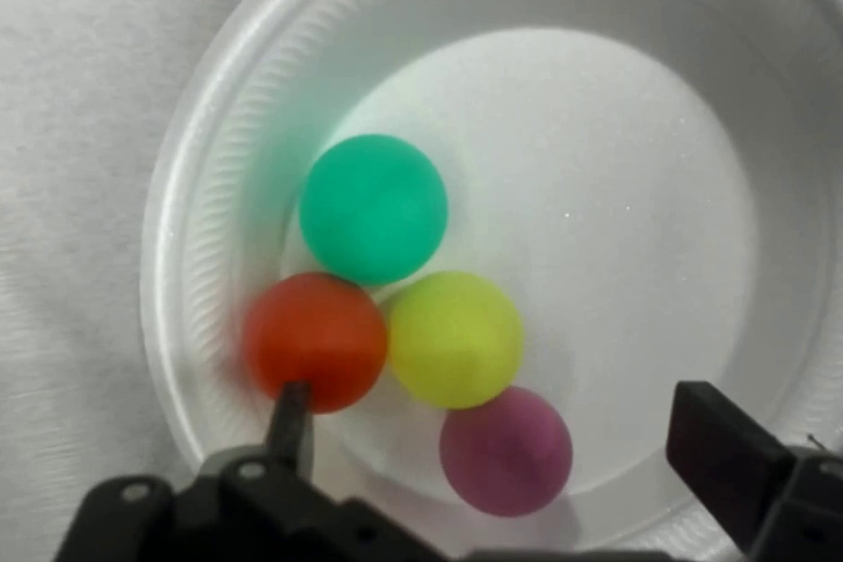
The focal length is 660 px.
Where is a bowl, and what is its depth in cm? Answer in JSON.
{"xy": [665, 133], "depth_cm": 20.3}
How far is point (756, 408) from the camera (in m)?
0.224
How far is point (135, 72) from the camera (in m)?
0.183
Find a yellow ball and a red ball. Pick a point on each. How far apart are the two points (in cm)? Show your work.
Yellow ball: pixel (455, 322), depth ≈ 17.3 cm
Red ball: pixel (314, 324), depth ≈ 16.6 cm
Offset across the image ≈ 3.6 cm
Depth offset = 17.3 - 16.6 = 0.7 cm
Total distance = sqrt(offset across the image^2 + depth offset^2) = sqrt(3.6^2 + 0.7^2) = 3.7 cm
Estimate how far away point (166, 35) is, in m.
0.181
